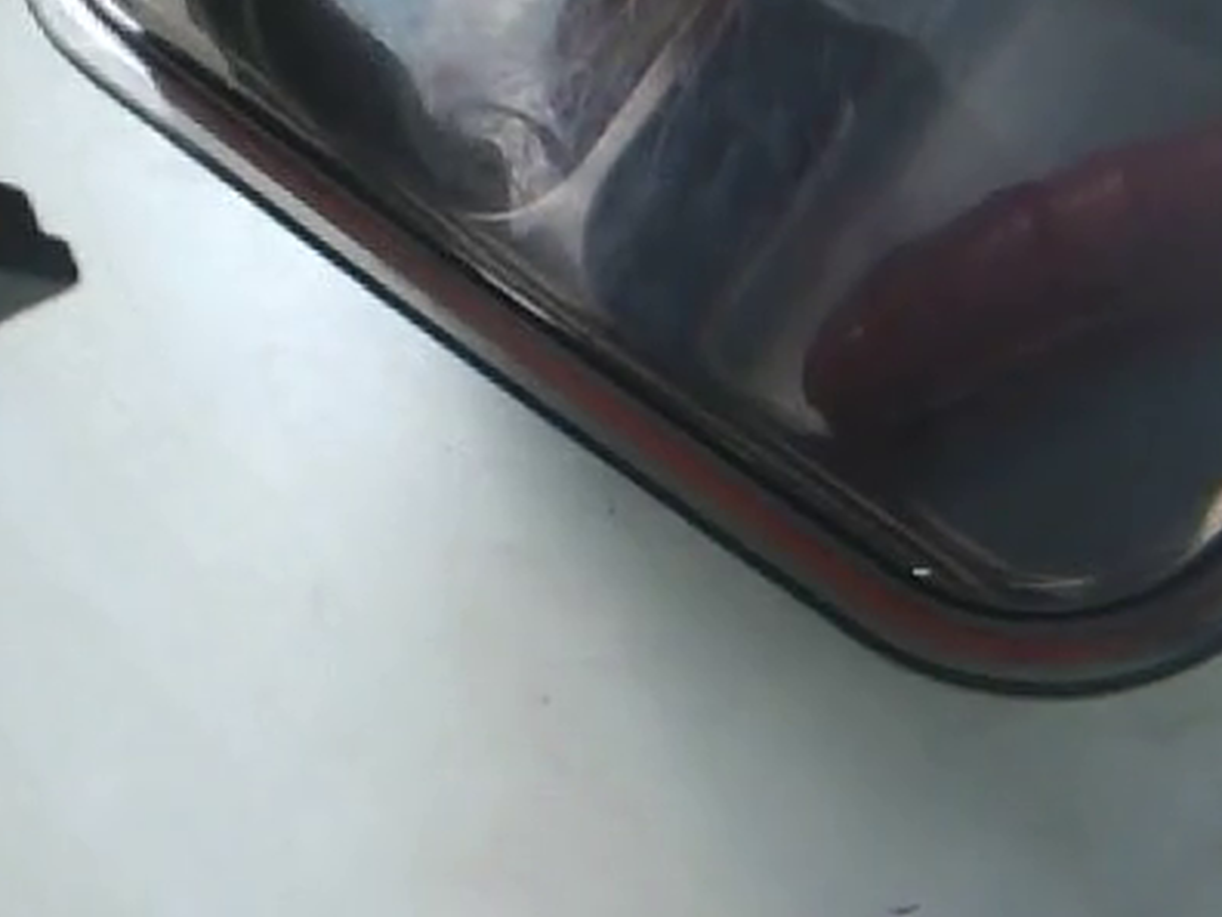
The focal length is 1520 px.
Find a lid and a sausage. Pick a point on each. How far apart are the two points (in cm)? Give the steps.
Lid: pixel (1075, 301), depth ≈ 26.2 cm
Sausage: pixel (1155, 236), depth ≈ 25.7 cm
Difference across the image ≈ 1.5 cm
Depth difference = 26.2 − 25.7 = 0.5 cm
Distance = √(difference across the image² + depth difference²) = √(1.5² + 0.5²) = 1.6 cm
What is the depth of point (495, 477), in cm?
30.5
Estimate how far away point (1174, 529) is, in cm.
26.7
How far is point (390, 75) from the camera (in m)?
0.300
